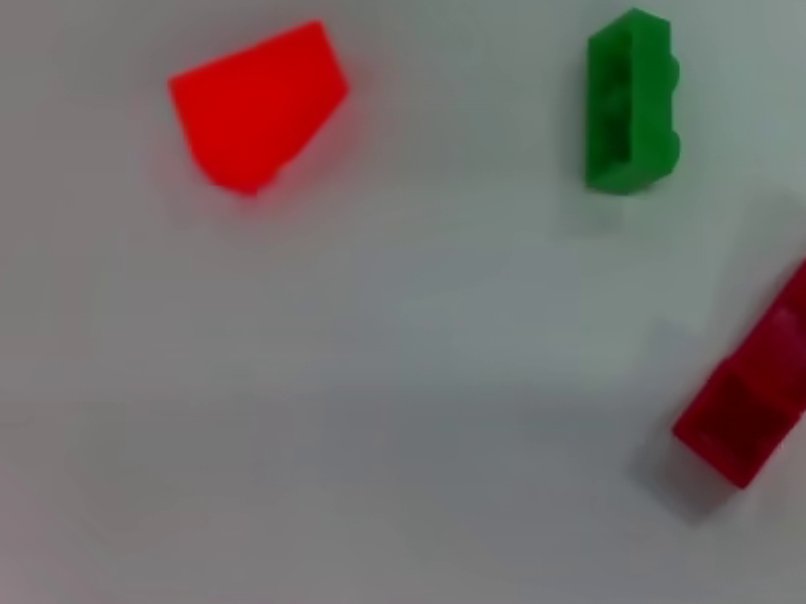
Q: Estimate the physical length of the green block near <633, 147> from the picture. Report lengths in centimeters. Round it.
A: I'd say 3 cm.
